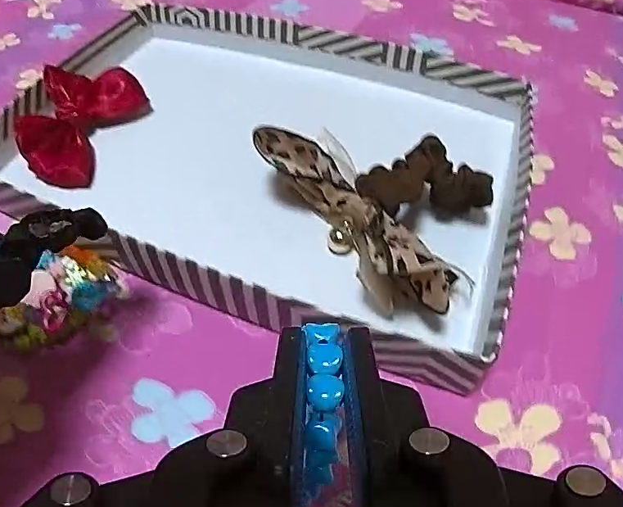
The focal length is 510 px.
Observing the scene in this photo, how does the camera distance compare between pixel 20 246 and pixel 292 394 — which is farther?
pixel 20 246

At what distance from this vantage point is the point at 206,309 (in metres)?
0.246

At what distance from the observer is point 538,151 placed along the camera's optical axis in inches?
13.06

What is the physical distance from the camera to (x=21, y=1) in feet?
1.574

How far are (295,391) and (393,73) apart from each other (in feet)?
1.030

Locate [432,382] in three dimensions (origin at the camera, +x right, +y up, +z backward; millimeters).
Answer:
(54, -59, -218)

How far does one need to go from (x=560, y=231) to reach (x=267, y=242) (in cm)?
17.7

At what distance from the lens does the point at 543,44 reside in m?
0.443

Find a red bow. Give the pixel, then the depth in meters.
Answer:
(75, 122), 0.309 meters

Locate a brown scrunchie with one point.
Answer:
[431,183]

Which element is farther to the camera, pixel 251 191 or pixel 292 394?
pixel 251 191

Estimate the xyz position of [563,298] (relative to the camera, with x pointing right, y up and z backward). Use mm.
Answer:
(138, -27, -253)

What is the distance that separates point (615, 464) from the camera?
0.193 meters

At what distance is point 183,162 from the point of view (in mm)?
310

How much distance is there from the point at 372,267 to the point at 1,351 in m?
0.194

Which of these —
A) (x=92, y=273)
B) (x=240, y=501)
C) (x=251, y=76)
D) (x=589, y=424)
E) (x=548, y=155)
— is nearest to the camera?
(x=240, y=501)

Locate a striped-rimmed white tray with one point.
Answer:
(521,200)

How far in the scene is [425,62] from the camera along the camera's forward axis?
1.121ft

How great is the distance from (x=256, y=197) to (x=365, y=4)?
0.994ft

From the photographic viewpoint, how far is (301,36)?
14.33 inches

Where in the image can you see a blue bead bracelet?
(321,396)

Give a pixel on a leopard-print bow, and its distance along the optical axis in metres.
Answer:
(366, 216), 0.261 metres
